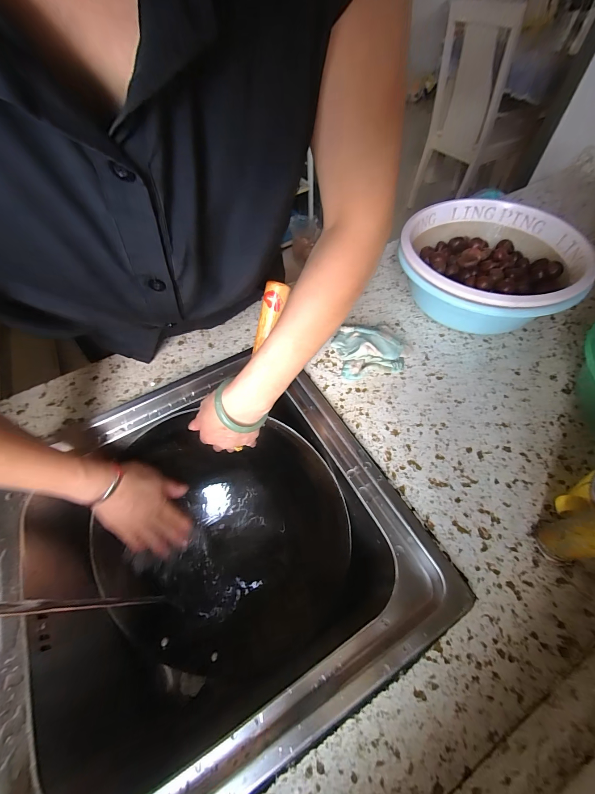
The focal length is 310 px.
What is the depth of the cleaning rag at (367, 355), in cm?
44.4
